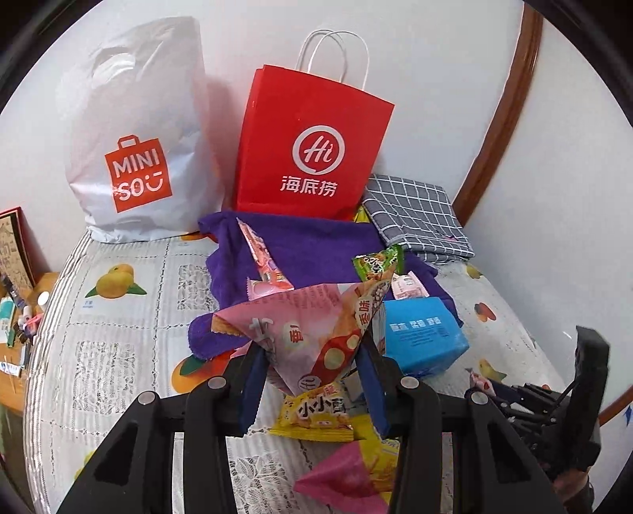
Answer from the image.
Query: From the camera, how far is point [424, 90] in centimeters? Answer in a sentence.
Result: The camera sees point [424, 90] at a depth of 39.8 cm.
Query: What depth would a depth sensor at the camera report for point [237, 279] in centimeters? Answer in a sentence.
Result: Measured from the camera, point [237, 279] is 28.4 cm away.
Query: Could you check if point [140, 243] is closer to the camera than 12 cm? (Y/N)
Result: N
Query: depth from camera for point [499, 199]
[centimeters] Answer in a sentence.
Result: Along the camera's viewing axis, point [499, 199] is 56.6 cm out.
